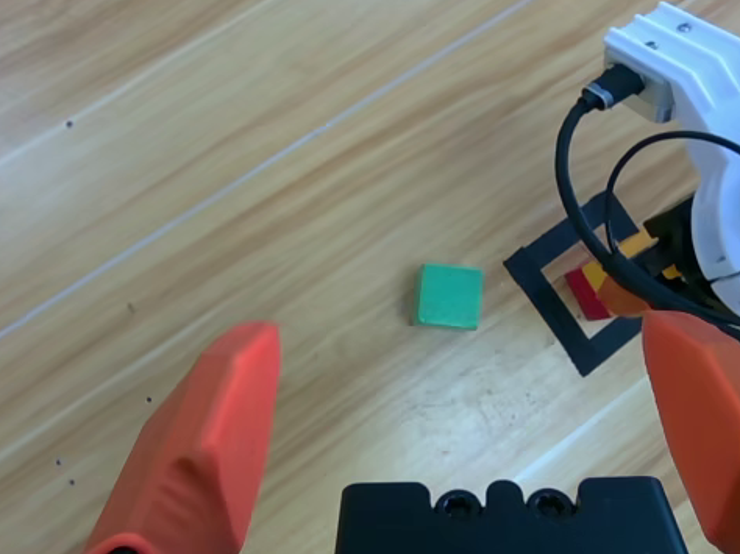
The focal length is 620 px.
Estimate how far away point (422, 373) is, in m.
0.435
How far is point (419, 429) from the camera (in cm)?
43.1
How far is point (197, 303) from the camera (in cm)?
42.0
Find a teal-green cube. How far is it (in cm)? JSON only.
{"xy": [448, 292], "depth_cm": 40.1}
